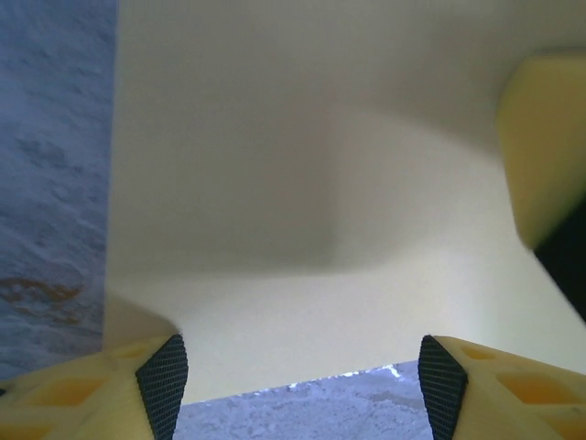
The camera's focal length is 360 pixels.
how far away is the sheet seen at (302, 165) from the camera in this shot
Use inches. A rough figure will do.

Its depth is about 4 inches.

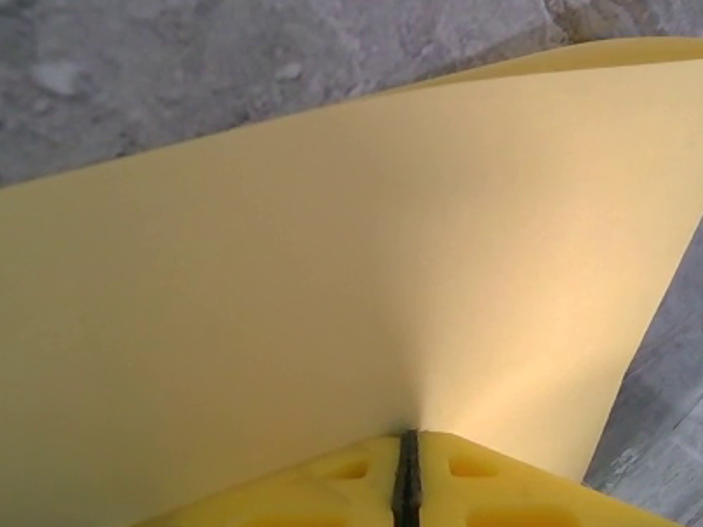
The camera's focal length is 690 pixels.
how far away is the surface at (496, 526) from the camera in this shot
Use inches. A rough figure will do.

Its depth is about 3 inches.

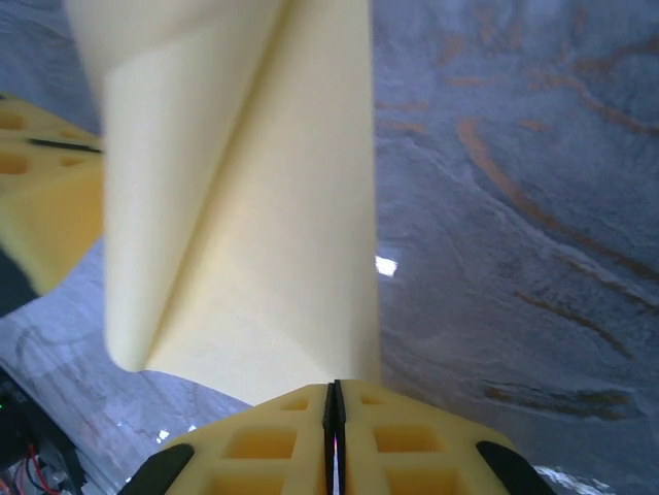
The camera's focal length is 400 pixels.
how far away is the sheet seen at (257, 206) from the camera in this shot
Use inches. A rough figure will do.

Its depth is about 4 inches.

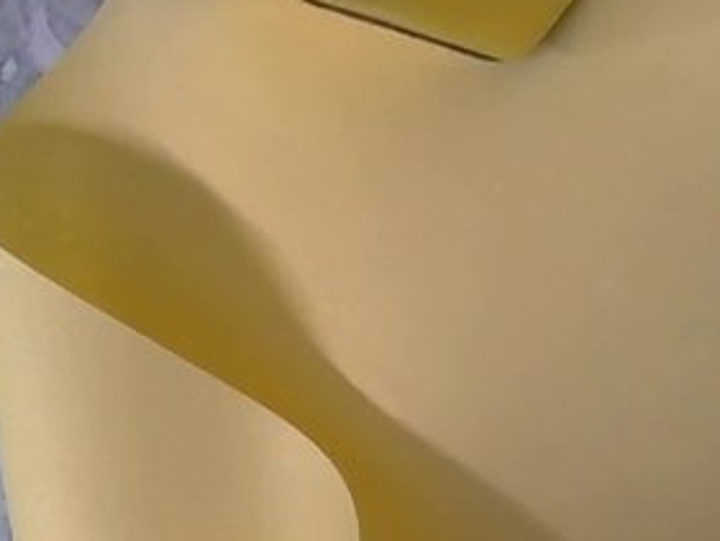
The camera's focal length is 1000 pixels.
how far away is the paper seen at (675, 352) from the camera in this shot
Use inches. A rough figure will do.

Its depth is about 3 inches.

